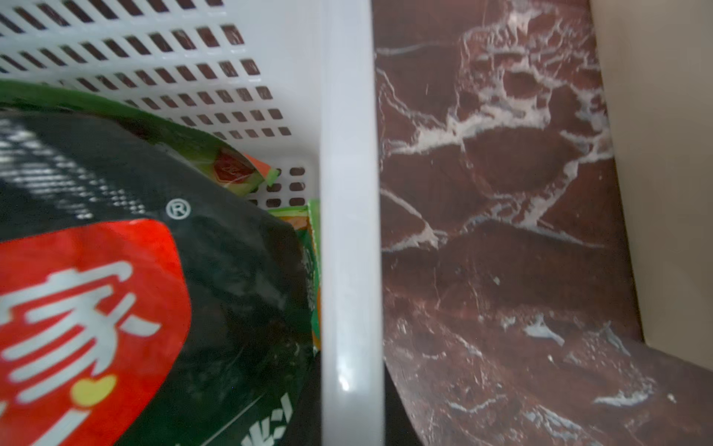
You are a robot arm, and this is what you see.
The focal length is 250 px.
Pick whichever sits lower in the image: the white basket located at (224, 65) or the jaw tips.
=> the jaw tips
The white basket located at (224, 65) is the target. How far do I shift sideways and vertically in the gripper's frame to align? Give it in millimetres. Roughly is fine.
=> left: 58 mm / up: 95 mm
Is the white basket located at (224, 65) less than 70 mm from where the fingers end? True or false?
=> false
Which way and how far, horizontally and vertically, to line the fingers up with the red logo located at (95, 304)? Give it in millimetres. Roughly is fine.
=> left: 72 mm / up: 37 mm
